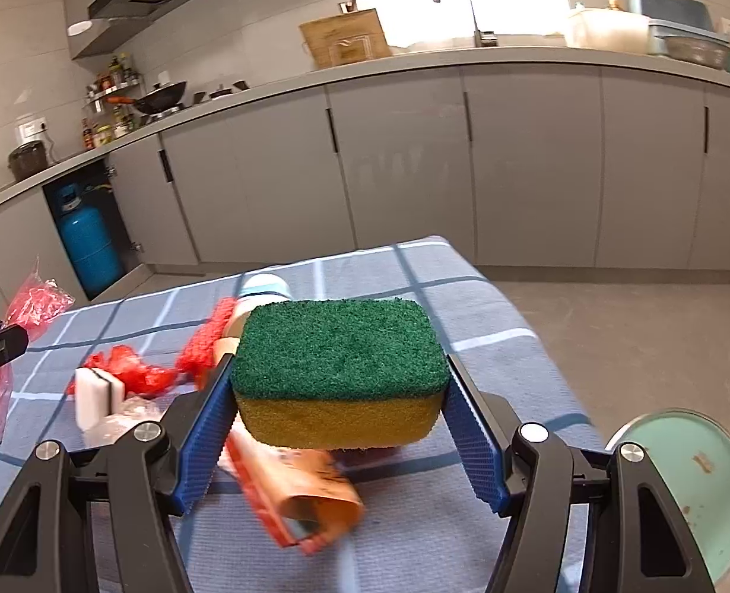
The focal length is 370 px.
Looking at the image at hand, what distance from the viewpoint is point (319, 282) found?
435 millimetres

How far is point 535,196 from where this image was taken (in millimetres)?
1010

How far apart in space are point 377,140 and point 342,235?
1.229ft

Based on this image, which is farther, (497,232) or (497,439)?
(497,232)

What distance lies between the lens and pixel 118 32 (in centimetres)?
138.2

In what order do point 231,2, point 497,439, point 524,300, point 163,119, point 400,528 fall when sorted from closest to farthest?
point 497,439, point 400,528, point 524,300, point 163,119, point 231,2

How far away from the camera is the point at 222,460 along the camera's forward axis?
0.221m

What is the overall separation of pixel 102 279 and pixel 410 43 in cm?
191.3

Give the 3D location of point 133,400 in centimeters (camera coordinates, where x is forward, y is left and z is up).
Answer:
(23.4, 17.6, -8.5)

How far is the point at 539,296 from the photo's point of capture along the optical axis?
112.1cm

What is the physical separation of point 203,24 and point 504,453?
2.229m

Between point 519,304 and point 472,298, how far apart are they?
0.846 m

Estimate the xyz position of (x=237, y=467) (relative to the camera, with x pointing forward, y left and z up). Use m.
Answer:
(0.207, 0.079, -0.111)

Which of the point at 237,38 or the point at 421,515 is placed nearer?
the point at 421,515

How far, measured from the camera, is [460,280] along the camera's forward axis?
39.4 centimetres

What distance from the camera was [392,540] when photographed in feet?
0.578

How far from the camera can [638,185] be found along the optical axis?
862 millimetres
